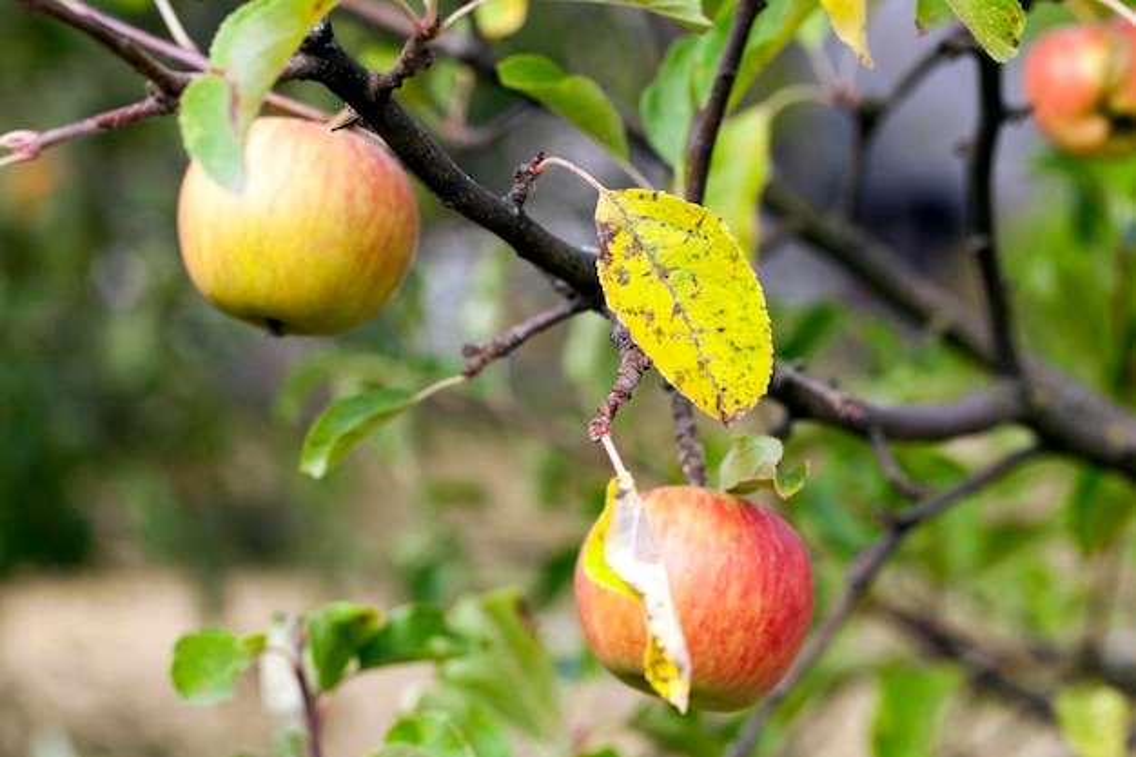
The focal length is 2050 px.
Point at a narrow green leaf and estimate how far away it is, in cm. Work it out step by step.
Position in the image: (358, 423)
Opposite edges: (300, 456), (460, 374)
Apparent span = sqrt((460 - 300)**2 + (456 - 374)**2) = 180 px
True span ~ 5.6 cm
Depth = focal length * true span / apparent span = 2050 * 5.6 / 180 = 63.8 cm
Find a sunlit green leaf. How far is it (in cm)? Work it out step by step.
Position in the image: (741, 175)
Opposite edges: (743, 251), (746, 109)
Apparent span = sqrt((746 - 743)**2 + (251 - 109)**2) = 142 px
True span ~ 5.6 cm
Depth = focal length * true span / apparent span = 2050 * 5.6 / 142 = 80.8 cm
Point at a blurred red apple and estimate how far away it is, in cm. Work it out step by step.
Position in the image: (300, 229)
Opposite edges: (182, 251), (416, 209)
Apparent span = sqrt((416 - 182)**2 + (251 - 209)**2) = 238 px
True span ~ 6.8 cm
Depth = focal length * true span / apparent span = 2050 * 6.8 / 238 = 58.6 cm
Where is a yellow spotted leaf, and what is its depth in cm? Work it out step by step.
Position in the image: (686, 298)
Opposite edges: (621, 191), (752, 407)
Apparent span = sqrt((752 - 621)**2 + (407 - 191)**2) = 253 px
True span ~ 6.5 cm
Depth = focal length * true span / apparent span = 2050 * 6.5 / 253 = 52.7 cm
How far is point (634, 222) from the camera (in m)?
0.54
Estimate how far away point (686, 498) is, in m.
0.56
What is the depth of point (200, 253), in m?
0.59
